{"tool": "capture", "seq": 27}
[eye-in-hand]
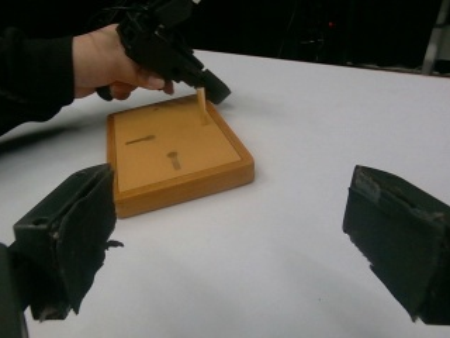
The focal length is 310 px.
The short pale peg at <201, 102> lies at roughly 34 cm from the camera.
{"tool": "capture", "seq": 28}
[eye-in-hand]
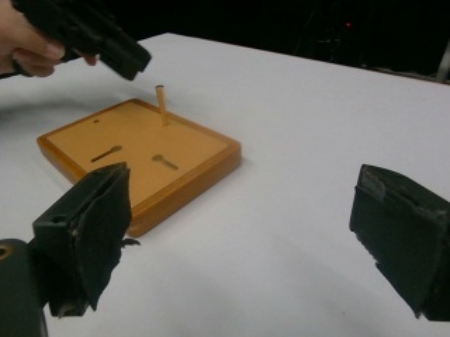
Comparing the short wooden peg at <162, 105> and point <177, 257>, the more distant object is the short wooden peg at <162, 105>.
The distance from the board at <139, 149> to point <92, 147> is 5 cm.
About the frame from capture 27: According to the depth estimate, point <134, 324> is 17 cm from the camera.
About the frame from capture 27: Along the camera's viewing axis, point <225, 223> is 23 cm out.
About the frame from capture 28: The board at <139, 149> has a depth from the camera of 27 cm.
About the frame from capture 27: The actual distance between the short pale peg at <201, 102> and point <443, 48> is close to 159 cm.
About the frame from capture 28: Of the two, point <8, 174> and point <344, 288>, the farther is point <8, 174>.
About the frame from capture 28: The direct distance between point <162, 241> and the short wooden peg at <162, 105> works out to 15 cm.
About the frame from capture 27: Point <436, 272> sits 7 cm from the camera.
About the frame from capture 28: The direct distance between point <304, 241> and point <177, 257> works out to 8 cm.
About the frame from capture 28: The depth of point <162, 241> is 21 cm.
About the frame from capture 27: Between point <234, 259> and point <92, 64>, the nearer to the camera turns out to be point <234, 259>.
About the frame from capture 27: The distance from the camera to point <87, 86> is 32 cm.
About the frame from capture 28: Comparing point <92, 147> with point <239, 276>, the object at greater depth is point <92, 147>.
